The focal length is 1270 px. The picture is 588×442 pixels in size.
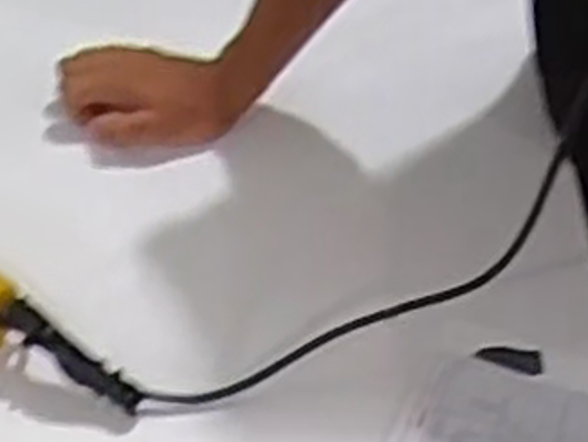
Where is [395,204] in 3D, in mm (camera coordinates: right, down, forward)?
(76, -12, 952)

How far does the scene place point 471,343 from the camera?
2.760 ft

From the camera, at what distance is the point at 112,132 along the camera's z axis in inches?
37.63

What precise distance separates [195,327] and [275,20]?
252mm

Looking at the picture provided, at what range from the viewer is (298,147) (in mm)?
999

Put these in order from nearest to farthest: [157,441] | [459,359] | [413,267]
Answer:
[157,441] < [459,359] < [413,267]

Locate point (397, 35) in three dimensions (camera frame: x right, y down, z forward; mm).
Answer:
(84, -149, 1039)

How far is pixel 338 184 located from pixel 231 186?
0.083 meters

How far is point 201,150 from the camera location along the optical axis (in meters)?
0.974

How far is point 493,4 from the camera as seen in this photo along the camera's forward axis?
1.074 metres

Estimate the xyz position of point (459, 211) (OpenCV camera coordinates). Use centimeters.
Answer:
(12.5, -0.7, 96.2)

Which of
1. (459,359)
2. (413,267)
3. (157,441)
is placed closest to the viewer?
(157,441)

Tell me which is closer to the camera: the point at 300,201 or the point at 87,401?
the point at 87,401

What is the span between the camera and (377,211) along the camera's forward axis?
3.100ft

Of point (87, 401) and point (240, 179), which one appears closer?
point (87, 401)

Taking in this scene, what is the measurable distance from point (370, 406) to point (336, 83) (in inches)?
12.92

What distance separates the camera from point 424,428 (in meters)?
0.771

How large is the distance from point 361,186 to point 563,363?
8.50 inches

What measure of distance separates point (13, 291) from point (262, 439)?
0.179 metres

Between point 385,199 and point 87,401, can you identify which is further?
point 385,199

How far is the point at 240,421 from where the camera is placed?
0.783 metres

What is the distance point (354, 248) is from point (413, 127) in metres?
0.240

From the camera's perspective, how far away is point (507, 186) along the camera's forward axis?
3.229ft
